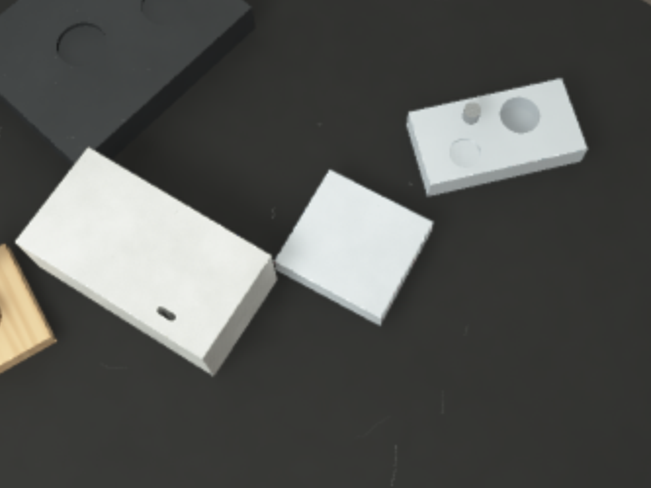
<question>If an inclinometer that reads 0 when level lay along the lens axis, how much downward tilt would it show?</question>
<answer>Approximately 72 deg.</answer>
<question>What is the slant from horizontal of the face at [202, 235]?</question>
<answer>Approximately 0 deg.</answer>
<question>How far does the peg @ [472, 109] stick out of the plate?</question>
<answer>Approximately 0.012 m.</answer>
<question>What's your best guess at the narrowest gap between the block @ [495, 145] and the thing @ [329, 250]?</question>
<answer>Approximately 0.022 m.</answer>
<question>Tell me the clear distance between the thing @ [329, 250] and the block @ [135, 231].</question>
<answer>Approximately 0.005 m.</answer>
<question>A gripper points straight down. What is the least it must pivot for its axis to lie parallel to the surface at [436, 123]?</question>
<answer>Approximately 90 deg.</answer>
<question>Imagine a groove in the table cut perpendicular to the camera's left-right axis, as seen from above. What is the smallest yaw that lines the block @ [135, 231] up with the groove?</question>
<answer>Approximately 55 deg.</answer>
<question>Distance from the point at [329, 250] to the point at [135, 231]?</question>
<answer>Approximately 0.124 m.</answer>
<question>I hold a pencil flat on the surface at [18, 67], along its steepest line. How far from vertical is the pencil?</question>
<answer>Approximately 90 deg.</answer>
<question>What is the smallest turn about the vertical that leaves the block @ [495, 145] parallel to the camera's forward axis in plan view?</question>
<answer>Approximately 80 deg.</answer>
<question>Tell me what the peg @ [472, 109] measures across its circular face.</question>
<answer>Approximately 0.012 m.</answer>
